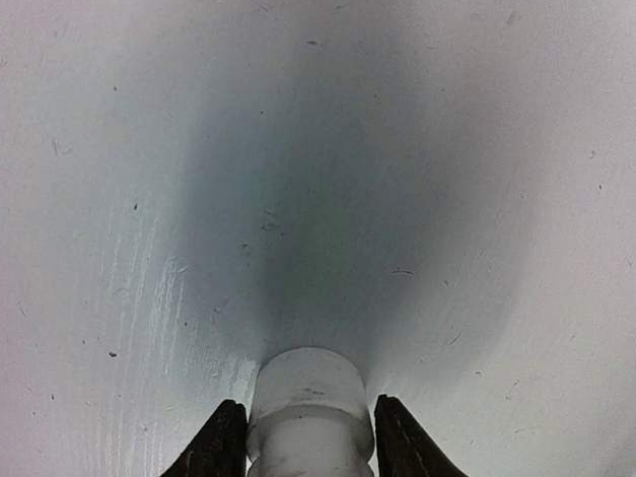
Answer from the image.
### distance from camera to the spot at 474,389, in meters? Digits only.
0.116

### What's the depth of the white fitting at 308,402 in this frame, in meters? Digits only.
0.084

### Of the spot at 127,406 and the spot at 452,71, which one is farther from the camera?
spot at 127,406

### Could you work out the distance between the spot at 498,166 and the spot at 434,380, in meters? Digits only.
0.076

